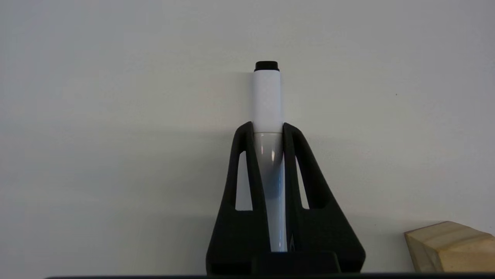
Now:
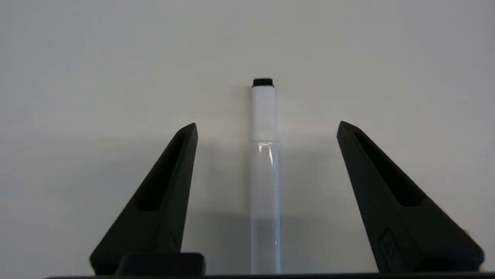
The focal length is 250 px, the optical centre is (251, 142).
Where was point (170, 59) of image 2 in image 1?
[163, 40]
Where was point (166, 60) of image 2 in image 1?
[159, 41]
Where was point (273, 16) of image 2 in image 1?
out of view
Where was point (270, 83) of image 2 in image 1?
[275, 67]
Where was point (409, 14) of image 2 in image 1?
out of view
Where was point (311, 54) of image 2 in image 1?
[320, 35]
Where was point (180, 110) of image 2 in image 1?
[174, 97]
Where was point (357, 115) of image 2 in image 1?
[370, 104]
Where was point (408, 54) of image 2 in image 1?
[429, 35]
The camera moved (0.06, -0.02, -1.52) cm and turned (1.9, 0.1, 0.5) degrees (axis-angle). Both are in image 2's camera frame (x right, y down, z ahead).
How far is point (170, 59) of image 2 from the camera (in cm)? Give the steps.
Same point in image 1: (163, 40)
Lens distortion: small
With the camera's turn undone = (163, 40) rotated by (-1.9, -0.1, -0.5) degrees = (163, 50)
Disparity in y = 50 − 59 = -9 px, too small to triangulate
Depth ≈ 16.3 cm
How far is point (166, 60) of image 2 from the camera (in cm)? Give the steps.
Same point in image 1: (159, 41)
Lens distortion: small
With the camera's turn undone = (159, 41) rotated by (-1.9, -0.1, -0.5) degrees = (159, 51)
Disparity in y = 51 − 60 = -9 px, too small to triangulate
Depth ≈ 16.3 cm
